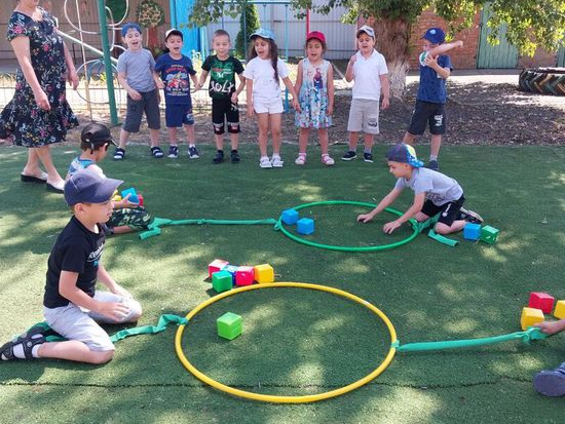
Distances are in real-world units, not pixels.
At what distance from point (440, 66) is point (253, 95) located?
2.60 m

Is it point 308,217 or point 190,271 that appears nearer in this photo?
point 190,271

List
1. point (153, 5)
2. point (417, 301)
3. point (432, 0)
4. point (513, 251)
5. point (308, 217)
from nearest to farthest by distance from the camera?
point (417, 301), point (513, 251), point (308, 217), point (432, 0), point (153, 5)

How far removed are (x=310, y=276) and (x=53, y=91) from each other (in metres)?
3.83

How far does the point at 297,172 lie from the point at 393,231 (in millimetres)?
2356

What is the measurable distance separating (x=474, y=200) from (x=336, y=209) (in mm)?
1672

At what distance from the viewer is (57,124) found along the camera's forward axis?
6.39 meters

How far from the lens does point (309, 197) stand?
6.52 metres

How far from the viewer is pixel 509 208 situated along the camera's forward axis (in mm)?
6044

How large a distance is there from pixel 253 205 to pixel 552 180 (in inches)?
160

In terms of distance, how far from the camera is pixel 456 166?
7767mm

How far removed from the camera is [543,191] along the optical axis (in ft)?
21.8

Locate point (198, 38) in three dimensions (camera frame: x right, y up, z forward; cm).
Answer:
(-320, 665, 2101)

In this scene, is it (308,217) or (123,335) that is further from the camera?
(308,217)

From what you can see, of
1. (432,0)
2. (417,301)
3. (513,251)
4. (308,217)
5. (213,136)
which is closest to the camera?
(417,301)

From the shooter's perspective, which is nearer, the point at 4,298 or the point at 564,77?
the point at 4,298

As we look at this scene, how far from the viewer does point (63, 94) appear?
21.1 feet

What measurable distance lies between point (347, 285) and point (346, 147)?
505cm

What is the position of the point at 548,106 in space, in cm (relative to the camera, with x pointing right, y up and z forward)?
(650, 259, 1298)

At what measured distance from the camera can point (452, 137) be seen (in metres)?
9.95

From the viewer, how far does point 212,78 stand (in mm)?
7729

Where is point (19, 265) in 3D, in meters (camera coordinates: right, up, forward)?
(-2.24, -0.46, 4.72)

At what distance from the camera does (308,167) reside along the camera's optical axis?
25.8ft
